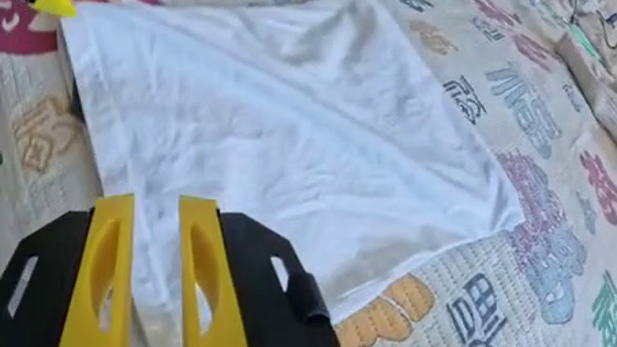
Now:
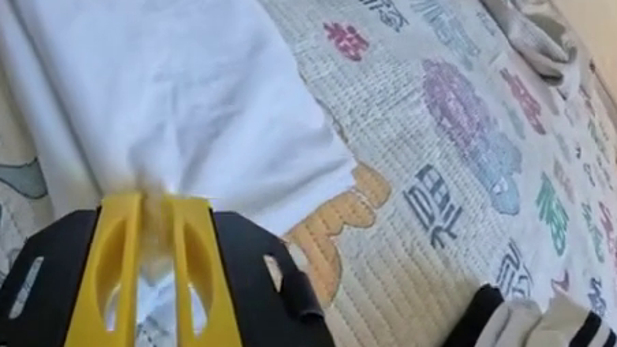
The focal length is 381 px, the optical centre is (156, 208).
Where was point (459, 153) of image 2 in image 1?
[517, 260]
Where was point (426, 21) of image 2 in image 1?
[506, 105]
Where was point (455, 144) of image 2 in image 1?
[515, 250]
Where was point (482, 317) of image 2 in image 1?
out of view
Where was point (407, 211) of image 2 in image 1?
[447, 324]
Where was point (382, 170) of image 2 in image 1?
[429, 281]
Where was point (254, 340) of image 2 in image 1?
on the gripper
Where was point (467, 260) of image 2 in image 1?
out of view
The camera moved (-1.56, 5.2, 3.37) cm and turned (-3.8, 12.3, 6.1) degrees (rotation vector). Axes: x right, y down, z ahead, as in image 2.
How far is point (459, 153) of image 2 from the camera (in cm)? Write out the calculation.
Same point in image 1: (517, 260)
Lens distortion: too large to triangulate
Depth by eye ≈ 32.3 cm
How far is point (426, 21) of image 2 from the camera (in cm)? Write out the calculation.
Same point in image 1: (506, 105)
Lens distortion: too large to triangulate
Depth by eye ≈ 42.5 cm
